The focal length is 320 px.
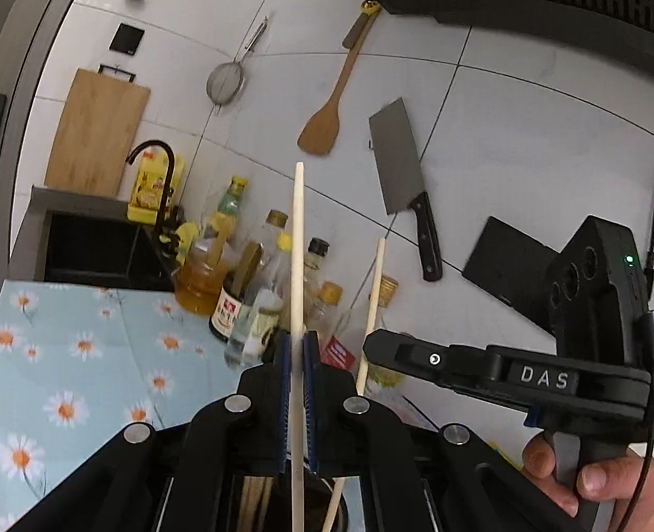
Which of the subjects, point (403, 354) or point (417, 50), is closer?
point (403, 354)

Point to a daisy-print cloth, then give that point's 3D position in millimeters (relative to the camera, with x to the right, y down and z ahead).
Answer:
(88, 329), at (-383, 106, 412)

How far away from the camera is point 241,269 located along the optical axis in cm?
52.9

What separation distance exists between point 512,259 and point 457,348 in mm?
291

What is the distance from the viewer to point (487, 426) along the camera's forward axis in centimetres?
36.4

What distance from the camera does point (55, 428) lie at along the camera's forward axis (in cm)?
23.8

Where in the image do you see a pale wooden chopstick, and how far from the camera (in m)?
(299, 251), 0.138 m

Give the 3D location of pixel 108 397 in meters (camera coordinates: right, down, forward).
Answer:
(-0.284, 0.176, 0.330)

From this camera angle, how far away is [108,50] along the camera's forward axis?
0.613m

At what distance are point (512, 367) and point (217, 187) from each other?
88.5cm

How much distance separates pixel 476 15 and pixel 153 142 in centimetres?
78.6

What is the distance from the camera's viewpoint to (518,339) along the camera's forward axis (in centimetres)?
35.5

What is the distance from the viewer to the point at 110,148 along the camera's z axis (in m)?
0.765

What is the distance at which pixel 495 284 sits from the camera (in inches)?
14.86

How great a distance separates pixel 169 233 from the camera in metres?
0.876

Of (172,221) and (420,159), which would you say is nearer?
(420,159)

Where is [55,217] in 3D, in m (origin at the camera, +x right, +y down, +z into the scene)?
(-0.763, -0.137, 0.670)

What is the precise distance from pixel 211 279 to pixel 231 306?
83mm

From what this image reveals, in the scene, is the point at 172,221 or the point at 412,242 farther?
the point at 172,221

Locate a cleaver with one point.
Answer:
(401, 173)
